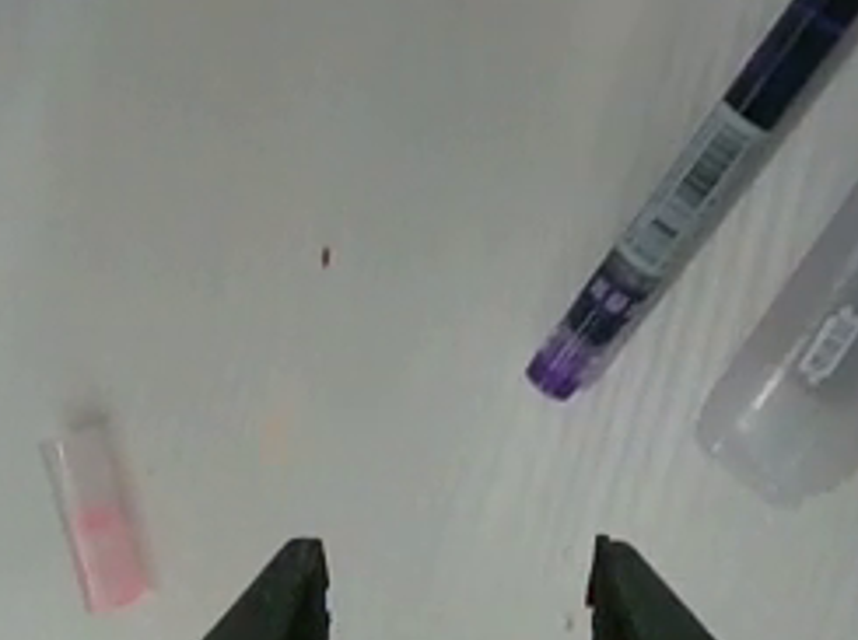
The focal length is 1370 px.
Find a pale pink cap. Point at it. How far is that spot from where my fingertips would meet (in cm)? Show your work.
Where the fingertips would meet: at (459, 575), depth ≈ 14.9 cm
Pale pink cap: at (82, 459), depth ≈ 29.7 cm
Ahead = object depth − fingertip depth = 29.7 − 14.9 = 14.8 cm
Right of the fingertips ≈ -8.4 cm
Down from the fingertips ≈ -0.4 cm
Distance = √(ahead² + right² + down²) = √(14.8² + (-8.4)² + (-0.4)²) = 17.0 cm
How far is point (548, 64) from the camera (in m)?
0.233
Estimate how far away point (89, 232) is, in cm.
28.7
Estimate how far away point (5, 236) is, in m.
0.298
